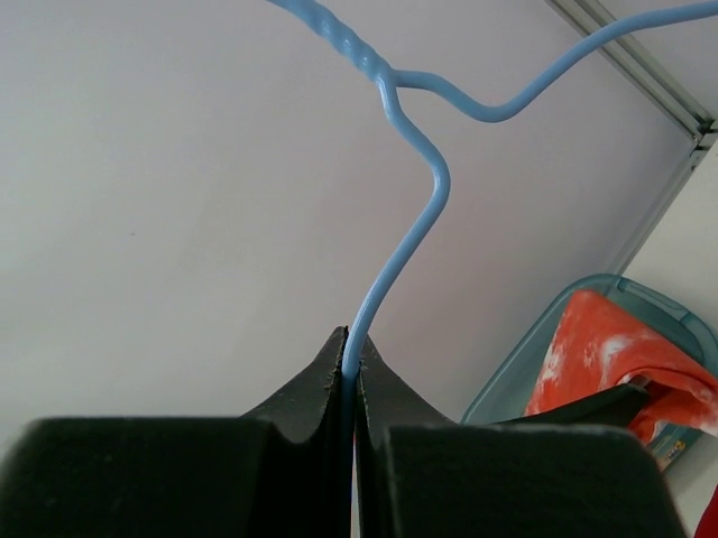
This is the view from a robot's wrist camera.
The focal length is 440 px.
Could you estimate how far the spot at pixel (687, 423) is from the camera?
Around 15.8 in
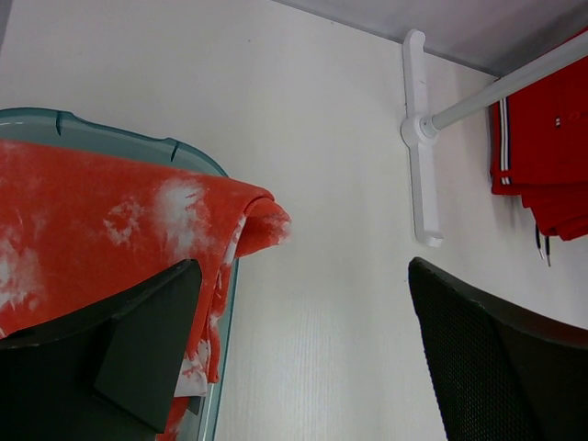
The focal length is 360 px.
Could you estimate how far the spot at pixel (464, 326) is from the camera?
Around 3.8 in
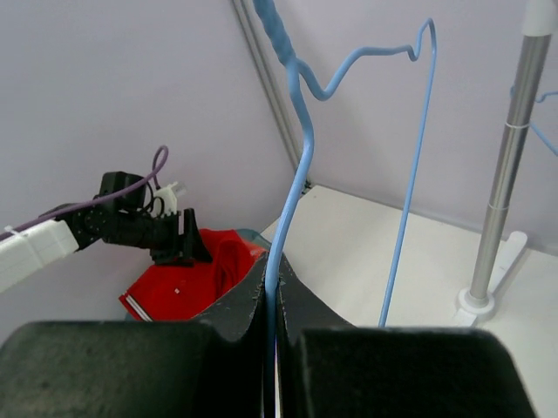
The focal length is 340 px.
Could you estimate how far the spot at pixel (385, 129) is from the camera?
Around 29.5 in
